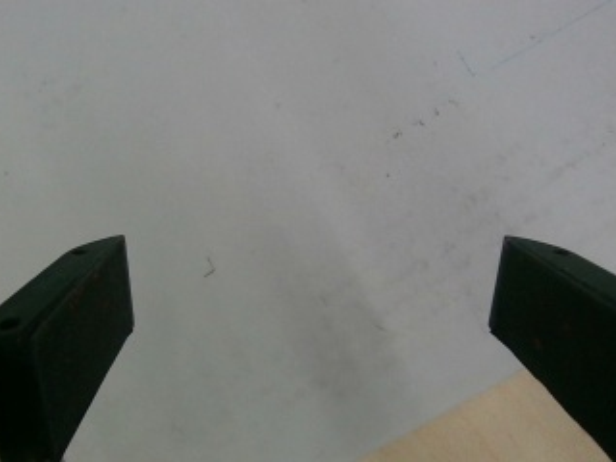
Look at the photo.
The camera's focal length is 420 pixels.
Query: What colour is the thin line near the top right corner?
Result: Light blue.
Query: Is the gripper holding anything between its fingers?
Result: No, nothing.
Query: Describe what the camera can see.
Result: Two dark gripper fingers reach in from the left and right edges over a pale, flat surface with scattered small marks and smudges. A light tan, wood-like area shows in the bottom right corner. No loose objects are lying on the surface.
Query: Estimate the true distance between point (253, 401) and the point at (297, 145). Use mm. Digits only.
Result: 118
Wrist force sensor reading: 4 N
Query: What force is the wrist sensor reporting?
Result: 4 N.
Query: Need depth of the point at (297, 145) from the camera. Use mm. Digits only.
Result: 195
